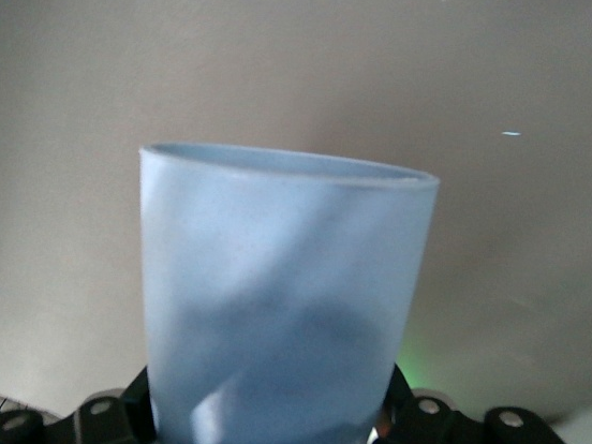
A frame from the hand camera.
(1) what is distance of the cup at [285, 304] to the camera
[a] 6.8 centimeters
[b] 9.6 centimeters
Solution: [b]
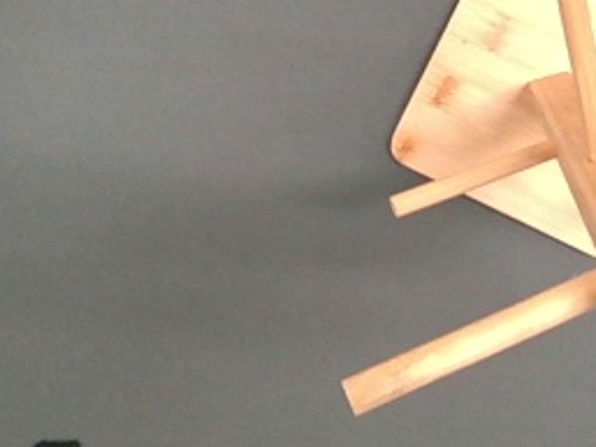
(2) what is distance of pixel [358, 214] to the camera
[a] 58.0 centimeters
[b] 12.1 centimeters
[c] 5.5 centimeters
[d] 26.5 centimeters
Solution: [a]
